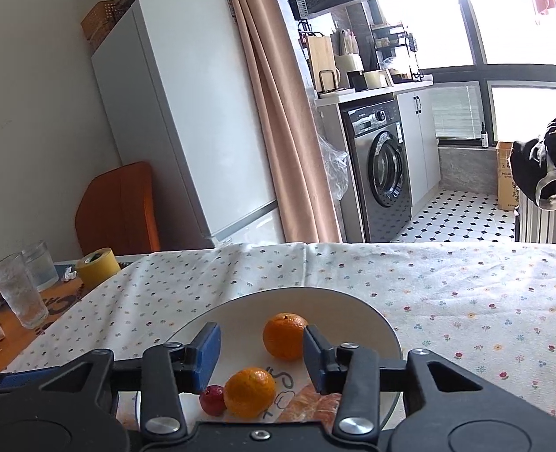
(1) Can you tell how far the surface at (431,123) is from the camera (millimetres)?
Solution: 2302 millimetres.
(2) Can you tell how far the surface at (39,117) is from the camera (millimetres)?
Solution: 1052 millimetres.
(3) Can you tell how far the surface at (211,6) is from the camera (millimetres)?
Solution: 982 millimetres.
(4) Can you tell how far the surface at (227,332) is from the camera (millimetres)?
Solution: 304 millimetres.
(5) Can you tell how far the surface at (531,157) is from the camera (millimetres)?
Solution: 799 millimetres.
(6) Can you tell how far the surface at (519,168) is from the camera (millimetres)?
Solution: 841 millimetres.
